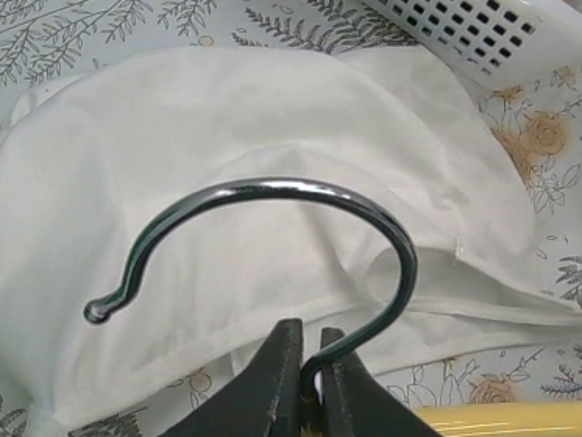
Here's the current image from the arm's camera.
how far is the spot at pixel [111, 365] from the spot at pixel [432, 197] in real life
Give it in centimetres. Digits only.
17.5

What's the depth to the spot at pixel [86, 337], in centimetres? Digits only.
25.2

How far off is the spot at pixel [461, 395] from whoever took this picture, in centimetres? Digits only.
30.8

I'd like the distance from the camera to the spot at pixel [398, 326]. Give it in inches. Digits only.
12.3

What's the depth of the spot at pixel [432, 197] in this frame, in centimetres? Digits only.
31.4

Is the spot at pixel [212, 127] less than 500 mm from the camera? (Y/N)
Y

